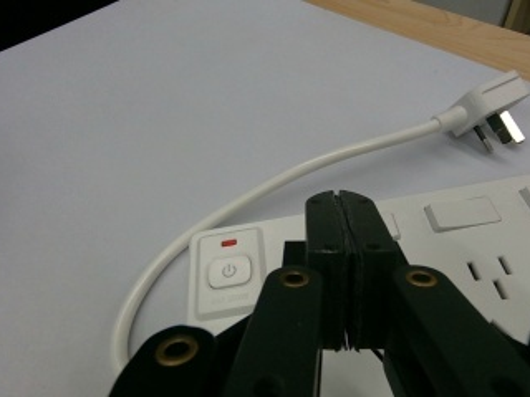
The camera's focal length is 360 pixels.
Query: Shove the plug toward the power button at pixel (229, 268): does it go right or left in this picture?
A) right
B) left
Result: B
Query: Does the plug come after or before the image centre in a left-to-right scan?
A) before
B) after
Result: B
